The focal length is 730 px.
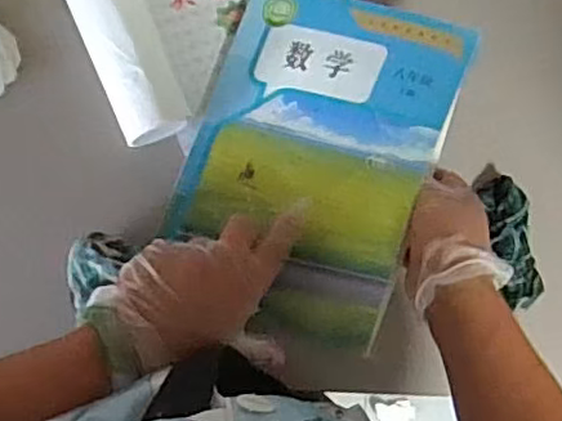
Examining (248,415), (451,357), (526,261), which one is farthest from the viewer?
(526,261)

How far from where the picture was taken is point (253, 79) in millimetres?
578

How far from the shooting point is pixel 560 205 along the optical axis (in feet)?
2.34

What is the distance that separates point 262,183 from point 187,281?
124 mm

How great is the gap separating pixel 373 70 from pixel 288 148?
86 mm

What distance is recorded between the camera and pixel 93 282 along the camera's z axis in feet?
1.65

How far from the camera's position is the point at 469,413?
446 millimetres

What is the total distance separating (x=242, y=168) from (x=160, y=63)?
0.335 feet

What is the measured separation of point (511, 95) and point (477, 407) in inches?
14.96

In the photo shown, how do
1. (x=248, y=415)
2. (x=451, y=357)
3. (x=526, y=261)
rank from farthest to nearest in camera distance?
1. (x=526, y=261)
2. (x=451, y=357)
3. (x=248, y=415)

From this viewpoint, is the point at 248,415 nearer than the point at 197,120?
Yes

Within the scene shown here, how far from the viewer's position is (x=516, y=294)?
0.57 metres

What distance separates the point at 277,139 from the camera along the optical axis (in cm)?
55.5

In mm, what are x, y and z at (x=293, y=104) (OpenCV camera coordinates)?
(10, -80, 560)

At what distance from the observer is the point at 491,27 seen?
695 mm

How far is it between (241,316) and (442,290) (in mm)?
130

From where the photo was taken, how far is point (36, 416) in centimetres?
37.9

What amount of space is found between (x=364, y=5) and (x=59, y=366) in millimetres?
343

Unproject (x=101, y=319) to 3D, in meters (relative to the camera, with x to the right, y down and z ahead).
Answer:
(-0.106, 0.065, 0.438)

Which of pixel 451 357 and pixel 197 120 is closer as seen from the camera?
pixel 451 357

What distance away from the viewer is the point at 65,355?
1.331 feet

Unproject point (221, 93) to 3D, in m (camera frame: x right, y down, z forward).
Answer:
(-0.047, -0.093, 0.585)

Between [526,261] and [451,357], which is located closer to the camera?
[451,357]
